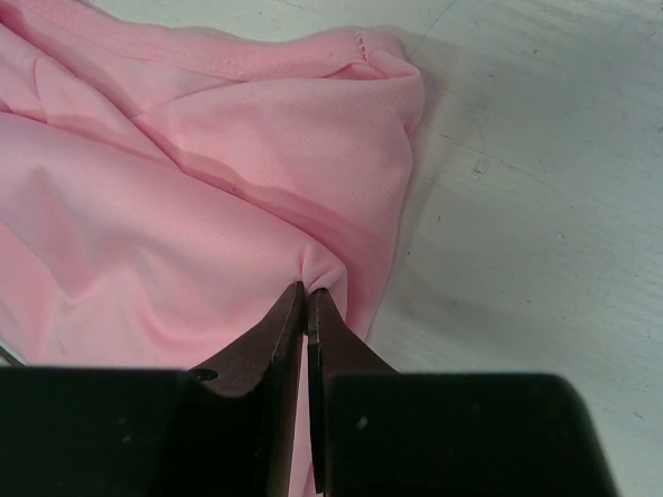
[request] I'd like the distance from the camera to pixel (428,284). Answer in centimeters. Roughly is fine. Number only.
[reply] 16
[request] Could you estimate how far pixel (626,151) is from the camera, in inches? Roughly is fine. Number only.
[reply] 5
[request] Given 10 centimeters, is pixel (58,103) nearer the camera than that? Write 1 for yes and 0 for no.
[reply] 0
